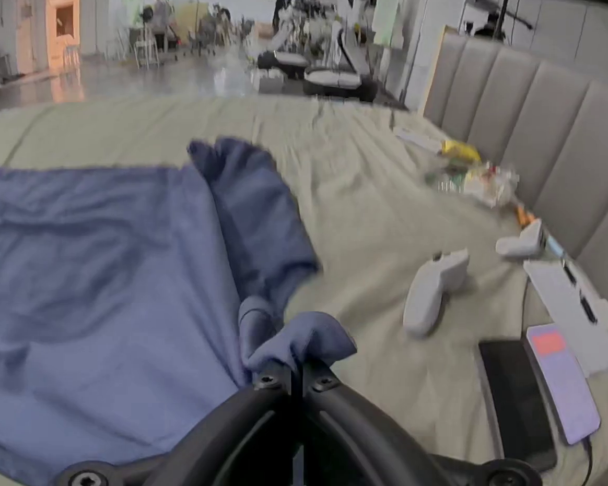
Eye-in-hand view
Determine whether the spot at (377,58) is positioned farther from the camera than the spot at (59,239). yes
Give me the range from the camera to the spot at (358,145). 25.5 inches
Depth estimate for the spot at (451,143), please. 27.1 inches
